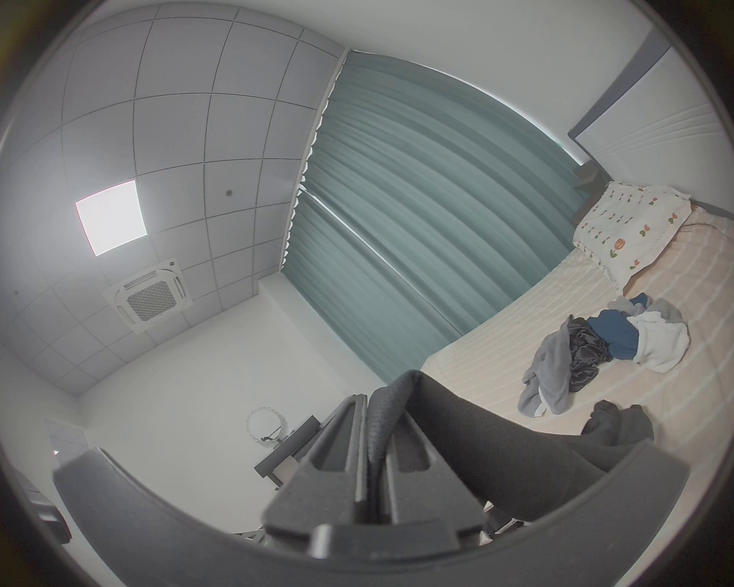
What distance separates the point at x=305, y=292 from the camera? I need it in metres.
3.195 metres
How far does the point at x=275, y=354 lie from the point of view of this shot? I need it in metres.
2.849 metres
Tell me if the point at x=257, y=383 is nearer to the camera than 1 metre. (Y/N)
N
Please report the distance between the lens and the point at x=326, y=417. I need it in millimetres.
2544 millimetres
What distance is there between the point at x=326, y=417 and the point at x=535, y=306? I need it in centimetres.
282.6 centimetres
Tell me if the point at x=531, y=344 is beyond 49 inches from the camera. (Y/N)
N
